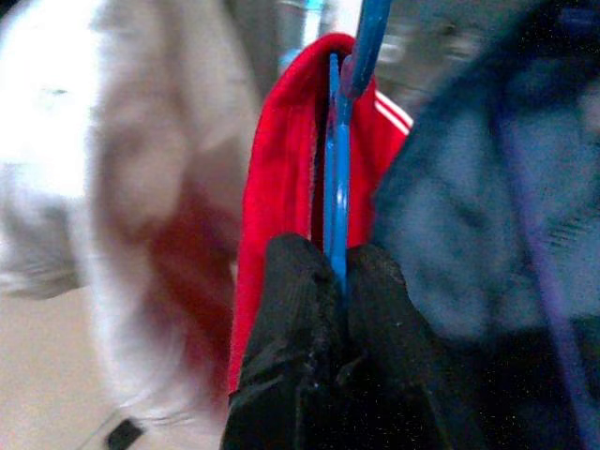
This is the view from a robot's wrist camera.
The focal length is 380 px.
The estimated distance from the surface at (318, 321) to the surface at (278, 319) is 0.007 m.
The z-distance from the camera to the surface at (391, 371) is 0.061 m.
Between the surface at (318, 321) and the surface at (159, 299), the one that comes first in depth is the surface at (318, 321).
